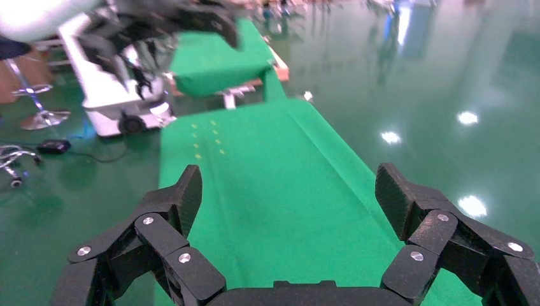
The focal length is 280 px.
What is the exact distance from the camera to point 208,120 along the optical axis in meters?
1.054

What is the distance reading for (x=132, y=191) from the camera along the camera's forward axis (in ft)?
5.026

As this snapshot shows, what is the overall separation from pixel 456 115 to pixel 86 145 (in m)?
2.539

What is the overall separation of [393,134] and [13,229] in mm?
2176

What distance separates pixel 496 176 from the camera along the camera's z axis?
141.2 centimetres

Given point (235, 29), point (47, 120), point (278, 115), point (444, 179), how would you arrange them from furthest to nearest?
point (47, 120), point (444, 179), point (278, 115), point (235, 29)

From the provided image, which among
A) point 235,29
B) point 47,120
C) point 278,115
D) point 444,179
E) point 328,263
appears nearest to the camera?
point 235,29

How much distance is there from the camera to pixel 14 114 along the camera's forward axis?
7.745 feet

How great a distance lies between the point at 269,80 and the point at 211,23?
4.117 feet

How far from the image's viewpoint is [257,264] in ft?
1.900

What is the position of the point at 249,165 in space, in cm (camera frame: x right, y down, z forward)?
(-6.7, 2.8, 82.5)

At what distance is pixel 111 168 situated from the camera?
1.699m

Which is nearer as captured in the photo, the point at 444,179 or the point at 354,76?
the point at 444,179

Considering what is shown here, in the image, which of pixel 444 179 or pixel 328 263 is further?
pixel 444 179

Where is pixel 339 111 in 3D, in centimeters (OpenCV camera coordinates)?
(50.0, -32.9, 206.5)

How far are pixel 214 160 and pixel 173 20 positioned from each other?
59.8cm

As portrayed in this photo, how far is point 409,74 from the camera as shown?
239.7cm

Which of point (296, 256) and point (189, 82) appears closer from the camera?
point (296, 256)

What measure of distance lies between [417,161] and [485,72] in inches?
54.36

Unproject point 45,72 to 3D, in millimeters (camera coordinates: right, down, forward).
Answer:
(-2223, -816, 2700)

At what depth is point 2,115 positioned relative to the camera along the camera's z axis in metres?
2.349

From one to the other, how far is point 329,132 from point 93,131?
6.201 feet

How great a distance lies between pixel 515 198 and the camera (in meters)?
1.295
